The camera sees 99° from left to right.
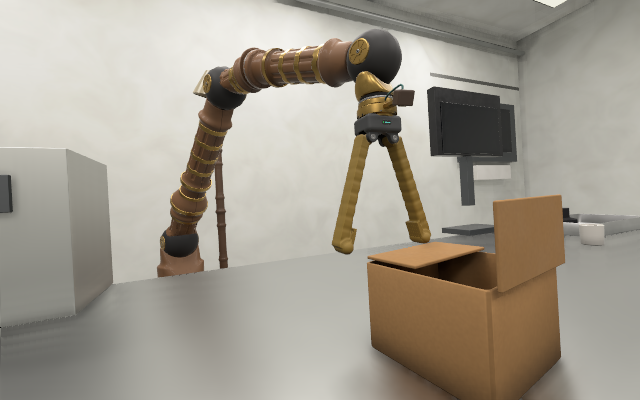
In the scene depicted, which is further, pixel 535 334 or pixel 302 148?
pixel 302 148

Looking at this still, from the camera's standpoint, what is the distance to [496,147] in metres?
1.60

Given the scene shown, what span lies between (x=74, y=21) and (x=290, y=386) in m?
2.84

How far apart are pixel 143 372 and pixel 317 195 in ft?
7.68

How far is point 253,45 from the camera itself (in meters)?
2.48

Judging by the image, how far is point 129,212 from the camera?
208.9cm

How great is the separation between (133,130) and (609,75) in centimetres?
489.9

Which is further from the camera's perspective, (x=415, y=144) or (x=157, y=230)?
(x=415, y=144)

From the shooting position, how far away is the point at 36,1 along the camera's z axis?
190.4cm

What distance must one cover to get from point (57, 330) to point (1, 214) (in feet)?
0.90

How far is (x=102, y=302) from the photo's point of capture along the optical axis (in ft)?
2.28

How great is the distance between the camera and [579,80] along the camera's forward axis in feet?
10.95

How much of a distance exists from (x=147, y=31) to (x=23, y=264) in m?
2.27

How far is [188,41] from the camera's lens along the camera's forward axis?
2.27 m

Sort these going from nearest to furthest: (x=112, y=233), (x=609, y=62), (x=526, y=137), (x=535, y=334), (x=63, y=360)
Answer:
(x=535, y=334) → (x=63, y=360) → (x=112, y=233) → (x=609, y=62) → (x=526, y=137)

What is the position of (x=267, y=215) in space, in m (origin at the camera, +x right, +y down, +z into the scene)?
(-0.481, 0.142, 2.501)

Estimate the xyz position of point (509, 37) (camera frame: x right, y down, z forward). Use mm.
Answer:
(2676, -2294, 3856)

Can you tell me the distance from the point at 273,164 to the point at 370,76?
7.057 feet

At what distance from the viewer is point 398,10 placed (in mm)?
3142

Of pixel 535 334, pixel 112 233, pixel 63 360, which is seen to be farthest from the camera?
pixel 112 233

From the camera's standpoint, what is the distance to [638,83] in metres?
2.89

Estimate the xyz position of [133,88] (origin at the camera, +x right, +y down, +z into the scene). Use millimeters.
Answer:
(-1445, -864, 2116)

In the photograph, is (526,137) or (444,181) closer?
(444,181)
